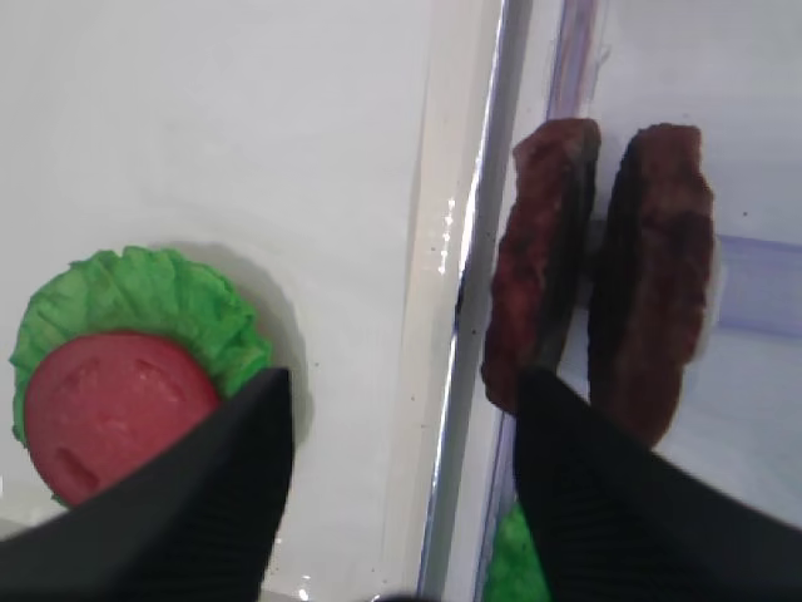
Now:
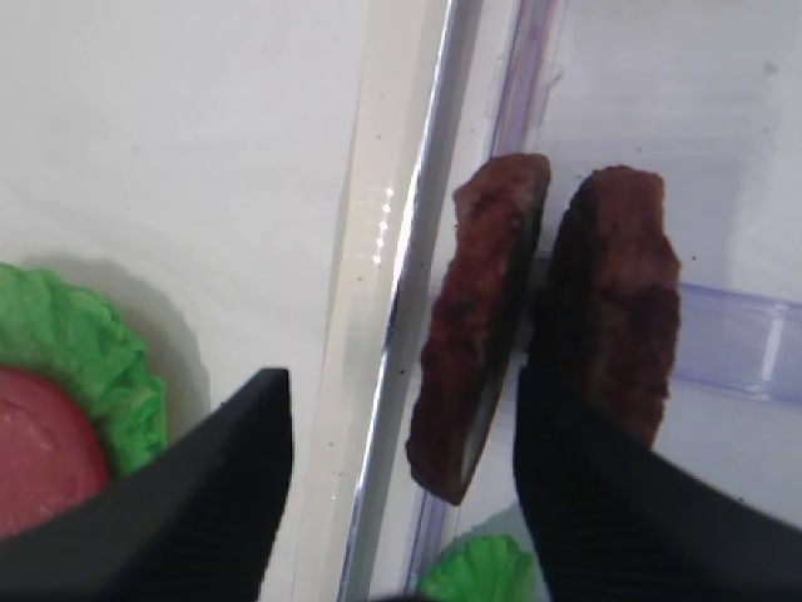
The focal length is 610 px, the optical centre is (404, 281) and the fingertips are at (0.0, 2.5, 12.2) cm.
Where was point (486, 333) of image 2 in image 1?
[546, 261]
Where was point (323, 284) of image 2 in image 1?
[401, 256]
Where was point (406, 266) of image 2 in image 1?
[474, 237]
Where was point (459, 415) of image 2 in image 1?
[525, 332]
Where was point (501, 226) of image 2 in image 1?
[555, 171]
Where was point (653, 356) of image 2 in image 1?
[690, 270]
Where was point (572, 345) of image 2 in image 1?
[622, 278]
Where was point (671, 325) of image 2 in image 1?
[705, 245]
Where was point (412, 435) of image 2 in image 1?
[486, 356]
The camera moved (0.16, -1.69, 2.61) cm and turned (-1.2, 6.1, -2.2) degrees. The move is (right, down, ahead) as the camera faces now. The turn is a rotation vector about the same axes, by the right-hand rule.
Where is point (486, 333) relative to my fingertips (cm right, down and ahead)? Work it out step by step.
In image 1: (546, 261)
Lens distortion: small
Without the rotation = (546, 261) rotated by (1.2, -6.1, 2.2) degrees = (480, 253)
Disparity in y = 253 − 333 = -80 px
Pixels from centre = 253 − 281 = -28 px
Depth = (focal length × move down − pixels from centre × move ahead) / disparity = (610 × (-1.69) − (-28) × 2.61) / (-80) = (-1030.9 − (-73.08)) / (-80) = -957.82 / (-80) = 12.0 cm
Right of the camera = (x − centre x) × depth / focal length = (486 − 404) × 12.0 / 610 = 1.6 cm
Down from the camera = (y − centre y) × depth / focal length = (333 − 281) × 12.0 / 610 = 1.0 cm
Offset = (right, down, depth) − fingertips = (1.6, 1.0, 12.0) − (0.0, 2.5, 12.2) = (1.6, -1.5, -0.2) cm
Between the fingers? maybe
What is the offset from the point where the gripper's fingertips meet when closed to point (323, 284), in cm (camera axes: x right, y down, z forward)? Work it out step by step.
In image 1: (401, 256)
Lens distortion: small
Without the rotation = (401, 256) rotated by (1.2, -6.1, 2.2) degrees = (337, 242)
Disparity in y = 242 − 284 = -42 px
Pixels from centre = 242 − 281 = -39 px
Depth = (focal length × move down − pixels from centre × move ahead) / disparity = (610 × (-1.69) − (-39) × 2.61) / (-42) = (-1030.9 − (-101.79)) / (-42) = -929.11 / (-42) = 22.1 cm
Right of the camera = (x − centre x) × depth / focal length = (323 − 404) × 22.1 / 610 = -2.9 cm
Down from the camera = (y − centre y) × depth / focal length = (284 − 281) × 22.1 / 610 = 0.1 cm
Offset = (right, down, depth) − fingertips = (-2.9, 0.1, 22.1) − (0.0, 2.5, 12.2) = (-2.9, -2.4, 9.9) cm
Between the fingers? no
